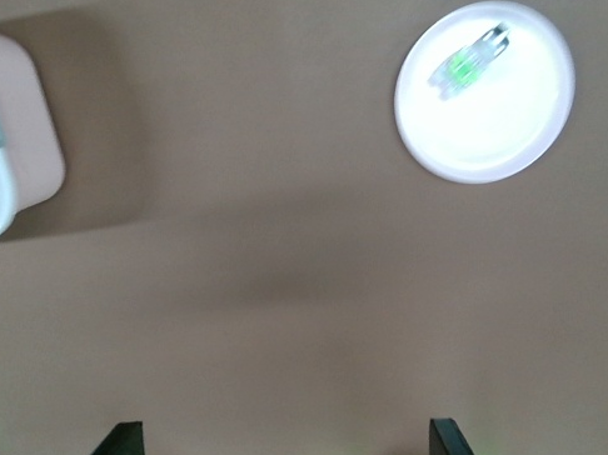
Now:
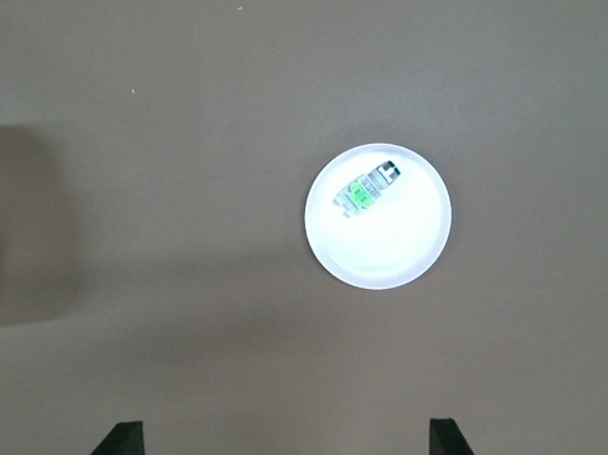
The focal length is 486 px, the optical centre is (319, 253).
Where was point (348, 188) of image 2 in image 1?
[447, 63]
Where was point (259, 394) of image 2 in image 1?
[344, 300]
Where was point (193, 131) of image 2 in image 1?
[266, 3]
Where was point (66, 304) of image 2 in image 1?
[140, 206]
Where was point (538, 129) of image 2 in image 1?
out of view
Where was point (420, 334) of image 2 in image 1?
[526, 234]
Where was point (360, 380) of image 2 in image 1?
[455, 286]
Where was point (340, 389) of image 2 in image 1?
[432, 295]
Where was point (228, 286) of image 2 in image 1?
[309, 183]
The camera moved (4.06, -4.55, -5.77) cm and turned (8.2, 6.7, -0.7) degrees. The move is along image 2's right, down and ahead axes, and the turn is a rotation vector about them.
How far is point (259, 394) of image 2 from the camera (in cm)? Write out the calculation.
Match in image 1: (344, 300)
Lens distortion: small
Corrected for the turn = (344, 300) rotated by (-8.2, -6.7, 0.7) degrees = (286, 372)
Shift in x = 286 - 259 = 27 px
Pixels from centre = 286 - 319 = -33 px
Depth = (focal length · move right - pixels from centre · move ahead) / shift = (486 · 4.06 - (-33) · (-5.77)) / 27 = (1973.16 - 190.41) / 27 = 1782.75 / 27 = 66.0 cm
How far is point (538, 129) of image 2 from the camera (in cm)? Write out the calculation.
Match in image 1: out of view, so can't triangulate
Depth by eye ≈ 60.7 cm
